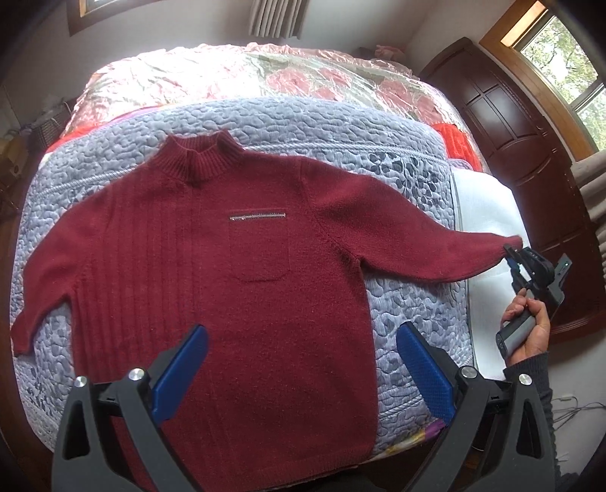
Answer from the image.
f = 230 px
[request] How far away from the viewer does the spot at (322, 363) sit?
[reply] 30.2cm
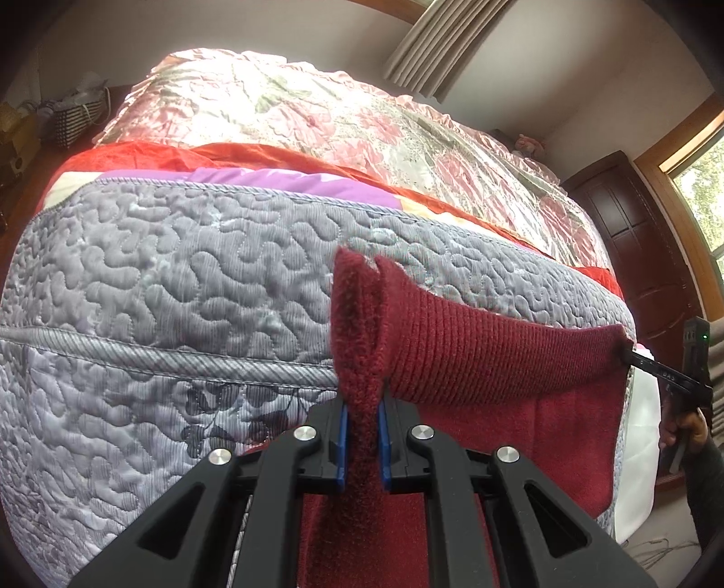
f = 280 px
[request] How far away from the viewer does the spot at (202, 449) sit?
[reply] 13.3cm
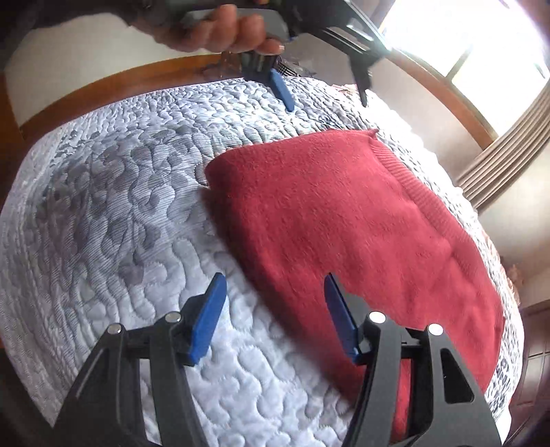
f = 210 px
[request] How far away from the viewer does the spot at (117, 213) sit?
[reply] 13.1cm
